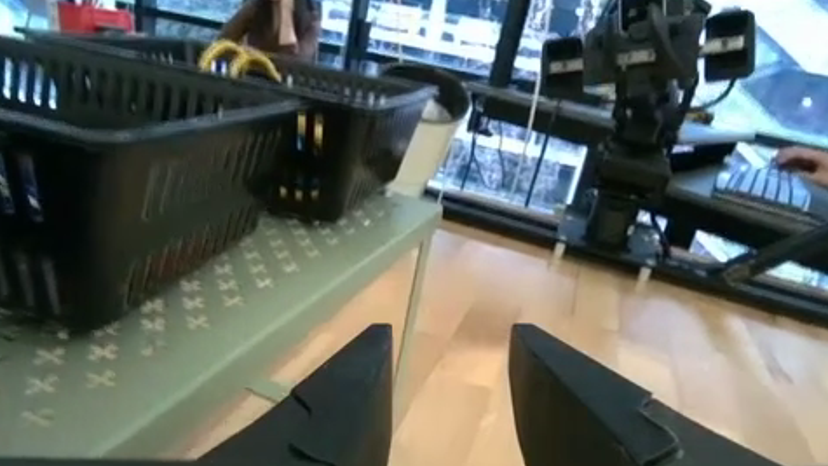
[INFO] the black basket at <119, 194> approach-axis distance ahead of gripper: 4 centimetres
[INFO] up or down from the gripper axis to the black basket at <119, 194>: Up
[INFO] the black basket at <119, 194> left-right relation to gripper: Left
